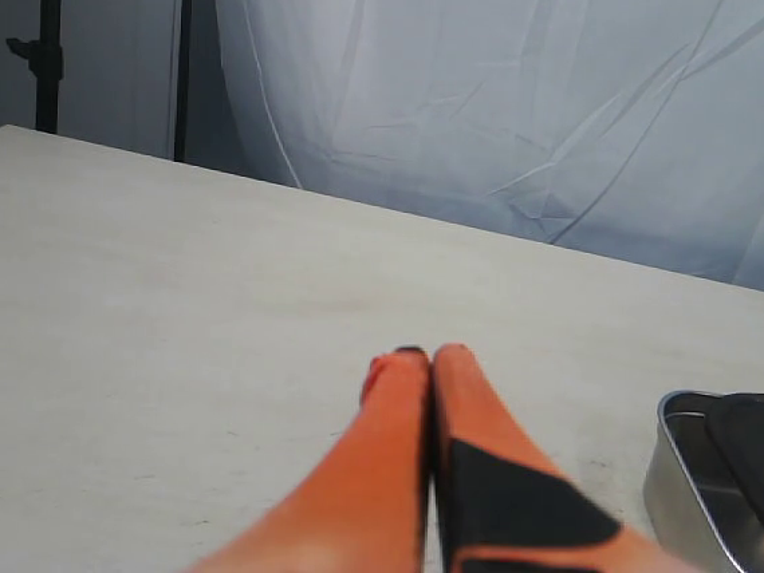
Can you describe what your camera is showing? Orange and black gripper fingers, closed around or in front of something small and red, reach over a pale tabletop with a metal container at the right and a wrinkled grey-blue sheet hanging behind.
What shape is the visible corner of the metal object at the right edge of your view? Rounded
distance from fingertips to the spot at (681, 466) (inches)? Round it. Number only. 12
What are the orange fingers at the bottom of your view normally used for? They are used for gripping and picking up objects.
